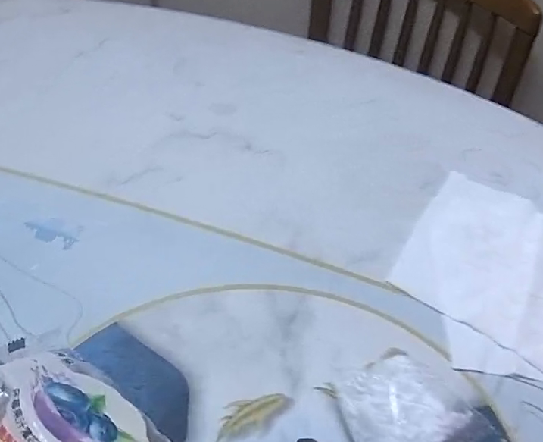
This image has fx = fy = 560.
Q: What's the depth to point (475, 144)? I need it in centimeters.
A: 45.1 centimeters
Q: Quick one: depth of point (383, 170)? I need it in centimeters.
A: 39.5 centimeters
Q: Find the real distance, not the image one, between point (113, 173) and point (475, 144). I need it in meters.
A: 0.293 meters
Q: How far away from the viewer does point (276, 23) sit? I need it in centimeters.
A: 118.9 centimeters
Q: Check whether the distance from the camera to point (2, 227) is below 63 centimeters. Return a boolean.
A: true
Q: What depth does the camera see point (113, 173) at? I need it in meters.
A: 0.348 meters
